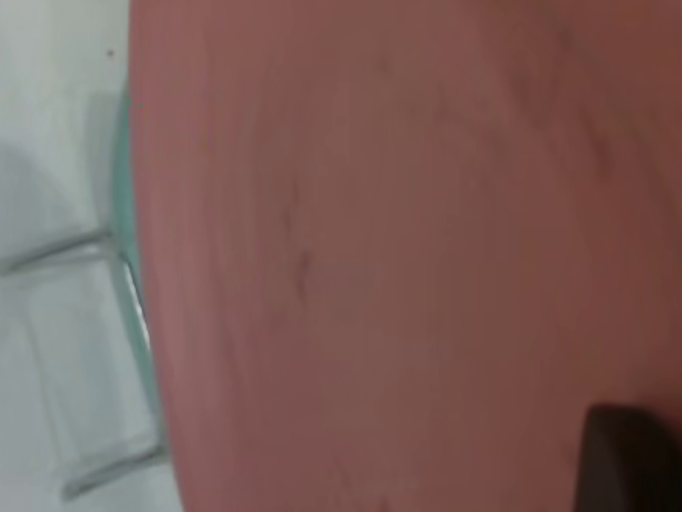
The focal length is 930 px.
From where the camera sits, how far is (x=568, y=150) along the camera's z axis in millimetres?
144

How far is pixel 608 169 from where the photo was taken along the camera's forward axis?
136mm

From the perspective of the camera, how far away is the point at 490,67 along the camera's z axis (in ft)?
0.516

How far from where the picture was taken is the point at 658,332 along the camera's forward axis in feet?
0.435

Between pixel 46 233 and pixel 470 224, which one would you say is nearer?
pixel 470 224

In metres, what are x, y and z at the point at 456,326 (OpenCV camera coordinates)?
(0.023, 0.014, 0.185)

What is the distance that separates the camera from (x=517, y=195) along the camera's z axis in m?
0.159

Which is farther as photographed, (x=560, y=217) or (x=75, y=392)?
(x=75, y=392)

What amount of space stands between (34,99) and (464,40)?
0.805 ft

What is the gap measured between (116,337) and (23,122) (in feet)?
0.298

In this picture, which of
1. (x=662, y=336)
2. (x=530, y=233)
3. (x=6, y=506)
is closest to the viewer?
(x=662, y=336)

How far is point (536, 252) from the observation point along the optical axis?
157 millimetres

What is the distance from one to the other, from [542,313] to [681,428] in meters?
0.035

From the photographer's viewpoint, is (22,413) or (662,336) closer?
(662,336)

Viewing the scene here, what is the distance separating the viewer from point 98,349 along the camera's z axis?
1.176ft

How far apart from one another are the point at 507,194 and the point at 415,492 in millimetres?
80

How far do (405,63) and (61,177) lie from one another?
8.59 inches

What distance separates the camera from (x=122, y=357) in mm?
363

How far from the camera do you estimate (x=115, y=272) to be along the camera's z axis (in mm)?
367

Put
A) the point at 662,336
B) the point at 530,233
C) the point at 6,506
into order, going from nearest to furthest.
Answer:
the point at 662,336 < the point at 530,233 < the point at 6,506

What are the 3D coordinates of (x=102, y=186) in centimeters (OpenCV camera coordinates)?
(-9.6, -2.8, 37.1)

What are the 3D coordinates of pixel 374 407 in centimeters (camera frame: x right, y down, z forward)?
(0.8, 3.6, 21.9)

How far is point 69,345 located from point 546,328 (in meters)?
0.239
